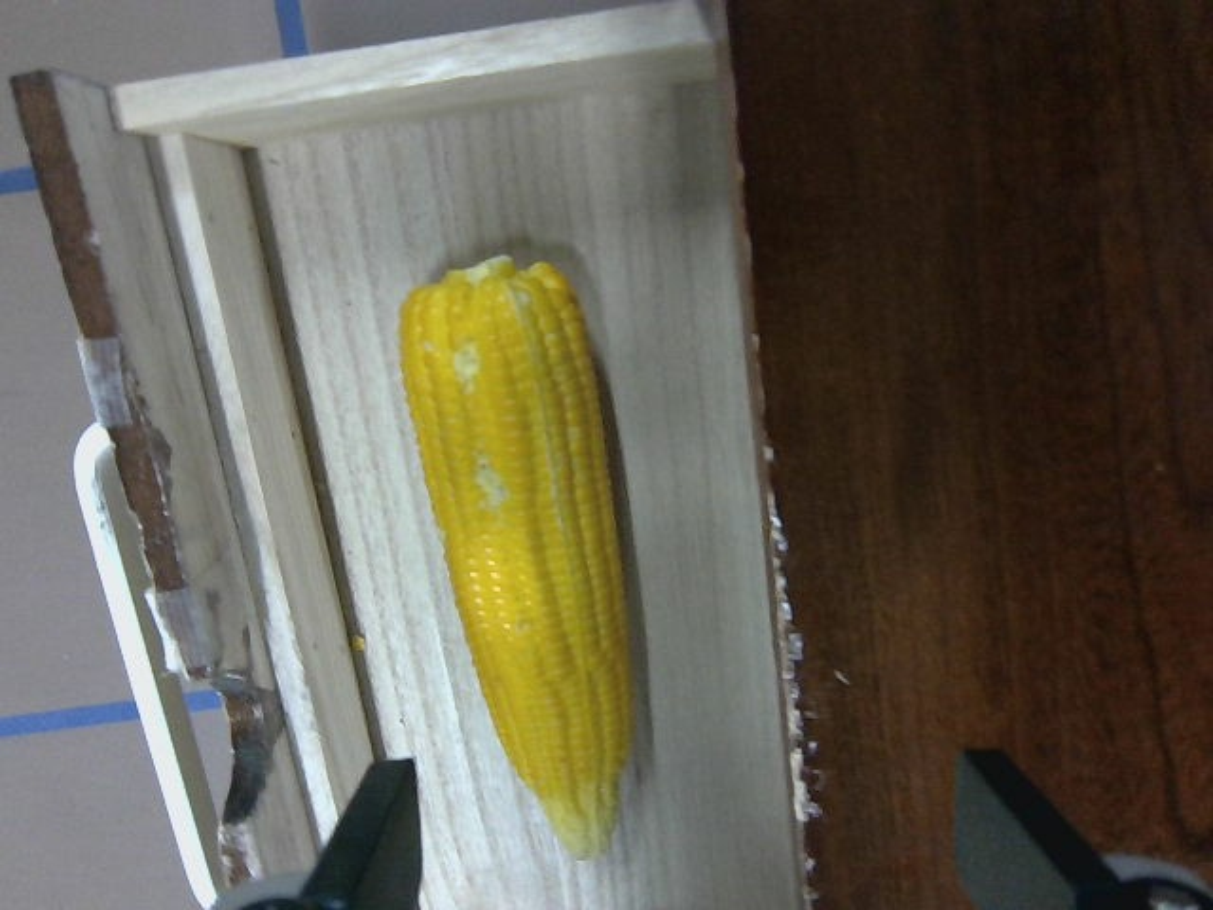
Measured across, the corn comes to 48 millimetres.
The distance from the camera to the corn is 235 millimetres.
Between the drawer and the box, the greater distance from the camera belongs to the drawer.
